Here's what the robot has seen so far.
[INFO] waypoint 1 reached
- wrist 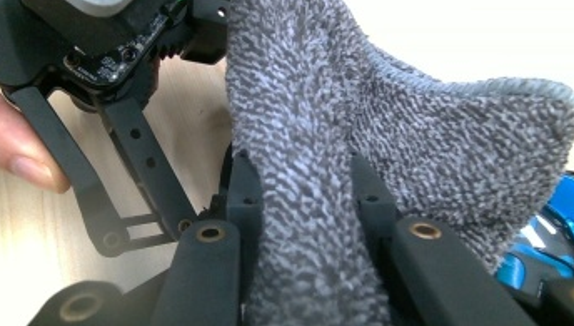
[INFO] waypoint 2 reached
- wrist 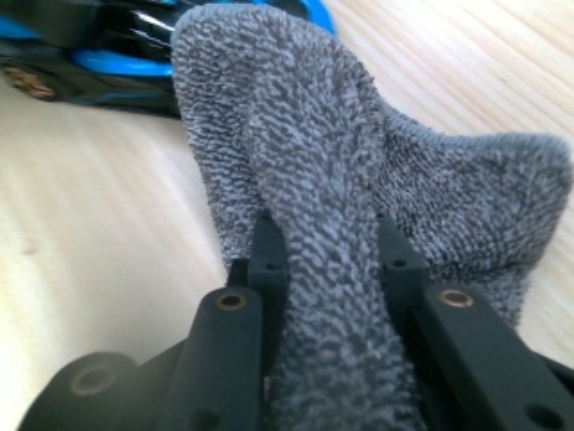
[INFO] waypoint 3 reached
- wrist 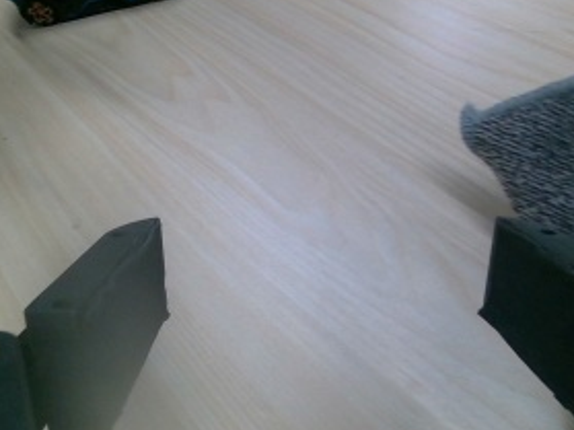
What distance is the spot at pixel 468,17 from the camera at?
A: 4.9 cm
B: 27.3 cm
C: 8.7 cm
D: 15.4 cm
B

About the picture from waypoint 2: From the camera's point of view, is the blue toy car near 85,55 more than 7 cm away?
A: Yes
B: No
A

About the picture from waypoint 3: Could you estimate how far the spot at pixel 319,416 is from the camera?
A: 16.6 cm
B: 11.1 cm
A

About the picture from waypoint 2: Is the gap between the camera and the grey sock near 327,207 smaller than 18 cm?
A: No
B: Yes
B

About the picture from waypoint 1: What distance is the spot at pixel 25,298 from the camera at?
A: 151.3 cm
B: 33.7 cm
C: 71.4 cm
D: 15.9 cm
D

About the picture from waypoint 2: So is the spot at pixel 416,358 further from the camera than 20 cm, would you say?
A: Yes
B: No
B

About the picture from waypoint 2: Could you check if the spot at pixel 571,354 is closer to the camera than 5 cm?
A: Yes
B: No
B

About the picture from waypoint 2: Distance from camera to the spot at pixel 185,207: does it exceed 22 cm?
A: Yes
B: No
B

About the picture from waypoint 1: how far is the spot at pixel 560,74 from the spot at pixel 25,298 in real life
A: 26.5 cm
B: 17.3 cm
A

